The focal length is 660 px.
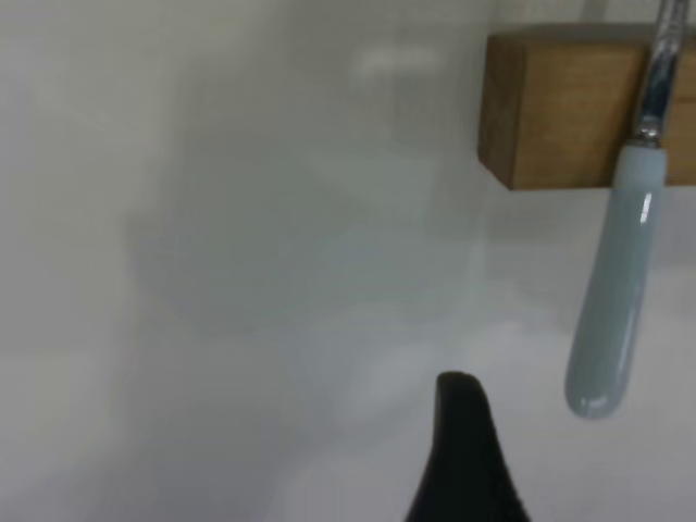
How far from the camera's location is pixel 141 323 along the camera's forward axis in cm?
20.1

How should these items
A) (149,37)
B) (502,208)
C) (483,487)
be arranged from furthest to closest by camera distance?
(502,208)
(149,37)
(483,487)

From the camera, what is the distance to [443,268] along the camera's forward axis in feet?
0.664

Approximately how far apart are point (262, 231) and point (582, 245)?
0.316 ft

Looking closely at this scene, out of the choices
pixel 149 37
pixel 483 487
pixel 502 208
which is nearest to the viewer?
pixel 483 487

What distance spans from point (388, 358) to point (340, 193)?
0.185 ft

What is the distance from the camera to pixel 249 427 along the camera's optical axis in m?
0.217

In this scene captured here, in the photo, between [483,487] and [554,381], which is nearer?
[483,487]

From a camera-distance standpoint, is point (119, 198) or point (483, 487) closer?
point (483, 487)

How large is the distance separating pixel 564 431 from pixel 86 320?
158 mm

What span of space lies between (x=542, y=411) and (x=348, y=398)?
0.213 ft

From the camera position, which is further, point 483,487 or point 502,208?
point 502,208

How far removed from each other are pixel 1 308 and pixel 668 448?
220 mm

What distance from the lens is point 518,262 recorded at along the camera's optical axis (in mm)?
204

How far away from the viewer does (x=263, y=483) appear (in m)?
0.225

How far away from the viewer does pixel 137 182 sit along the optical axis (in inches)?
7.34

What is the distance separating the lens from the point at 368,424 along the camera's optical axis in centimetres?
22.0

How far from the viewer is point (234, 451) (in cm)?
22.0

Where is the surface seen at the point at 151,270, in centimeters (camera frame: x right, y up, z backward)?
(-6.0, 0.0, -19.6)

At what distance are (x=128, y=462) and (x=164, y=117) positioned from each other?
113 mm

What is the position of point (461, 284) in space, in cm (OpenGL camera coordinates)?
(3.3, -0.5, -20.5)

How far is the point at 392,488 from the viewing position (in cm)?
22.9

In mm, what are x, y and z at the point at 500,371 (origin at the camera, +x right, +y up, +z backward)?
(47, -33, -217)
